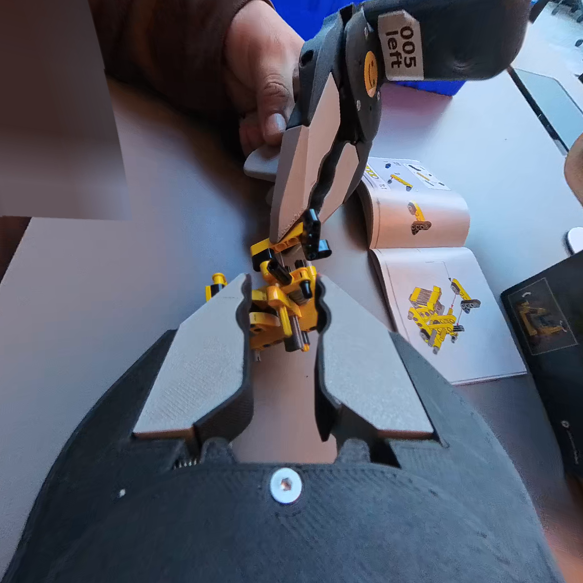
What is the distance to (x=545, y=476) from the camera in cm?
17.8

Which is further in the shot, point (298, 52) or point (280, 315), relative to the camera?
point (298, 52)

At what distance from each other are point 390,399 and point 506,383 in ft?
0.647

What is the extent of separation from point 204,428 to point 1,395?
15.7cm

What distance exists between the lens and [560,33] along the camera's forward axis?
331.8 centimetres

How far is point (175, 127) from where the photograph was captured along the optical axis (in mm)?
259

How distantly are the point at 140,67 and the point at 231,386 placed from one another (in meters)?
0.318

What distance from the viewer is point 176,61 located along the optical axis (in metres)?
0.235

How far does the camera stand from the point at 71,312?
163mm

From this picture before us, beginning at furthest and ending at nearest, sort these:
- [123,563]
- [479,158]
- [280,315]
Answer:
[479,158], [280,315], [123,563]

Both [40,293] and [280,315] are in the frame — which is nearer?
[280,315]

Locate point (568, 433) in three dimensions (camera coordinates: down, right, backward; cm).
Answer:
(9.8, 19.0, -18.5)

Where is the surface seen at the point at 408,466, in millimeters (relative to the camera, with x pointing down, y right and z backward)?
(37, 25, -56)

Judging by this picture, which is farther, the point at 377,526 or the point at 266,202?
the point at 266,202

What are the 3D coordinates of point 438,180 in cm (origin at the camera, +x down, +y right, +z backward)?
(-11.1, 14.8, -28.0)

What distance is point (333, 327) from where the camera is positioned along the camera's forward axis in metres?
0.095

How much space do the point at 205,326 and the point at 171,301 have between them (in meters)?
0.101

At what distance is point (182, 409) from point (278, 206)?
0.121m

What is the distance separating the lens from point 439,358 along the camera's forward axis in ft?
0.662

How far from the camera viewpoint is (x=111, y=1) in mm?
218

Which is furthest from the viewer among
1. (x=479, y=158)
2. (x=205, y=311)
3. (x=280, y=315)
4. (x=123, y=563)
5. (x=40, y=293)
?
(x=479, y=158)

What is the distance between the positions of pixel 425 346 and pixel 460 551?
179 millimetres

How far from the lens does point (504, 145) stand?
36.9 cm
